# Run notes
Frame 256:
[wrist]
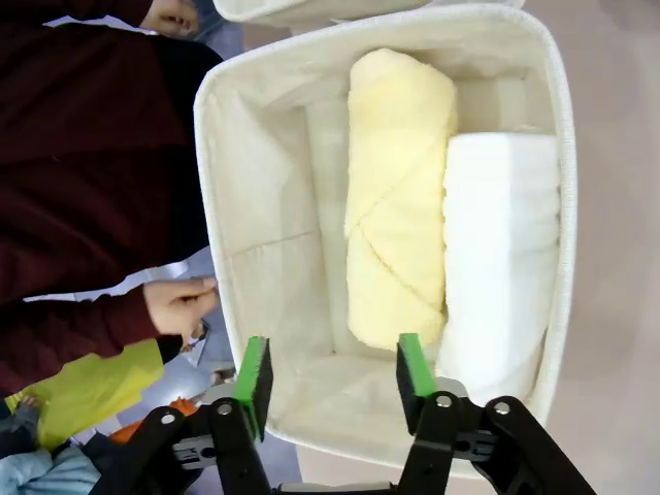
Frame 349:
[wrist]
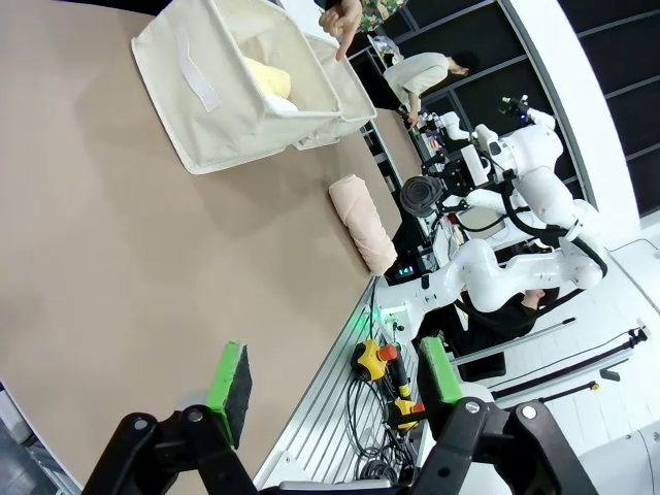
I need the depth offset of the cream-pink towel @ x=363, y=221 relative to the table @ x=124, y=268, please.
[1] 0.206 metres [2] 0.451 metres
[2] 0.451 metres
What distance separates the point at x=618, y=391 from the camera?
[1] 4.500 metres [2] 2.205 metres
[2] 2.205 metres
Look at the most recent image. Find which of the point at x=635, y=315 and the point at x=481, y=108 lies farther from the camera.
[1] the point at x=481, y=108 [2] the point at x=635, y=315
[1] the point at x=481, y=108
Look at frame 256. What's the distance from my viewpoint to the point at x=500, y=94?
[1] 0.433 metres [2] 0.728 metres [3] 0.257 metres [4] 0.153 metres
[3] 0.257 metres
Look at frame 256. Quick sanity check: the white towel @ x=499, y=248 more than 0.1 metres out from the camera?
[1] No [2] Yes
[2] Yes
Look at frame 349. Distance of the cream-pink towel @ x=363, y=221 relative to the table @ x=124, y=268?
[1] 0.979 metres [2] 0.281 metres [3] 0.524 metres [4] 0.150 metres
[3] 0.524 metres
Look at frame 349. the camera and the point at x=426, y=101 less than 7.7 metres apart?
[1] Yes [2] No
[1] Yes
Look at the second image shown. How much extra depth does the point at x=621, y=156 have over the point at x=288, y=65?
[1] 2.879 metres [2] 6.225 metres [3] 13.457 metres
[1] 2.879 metres
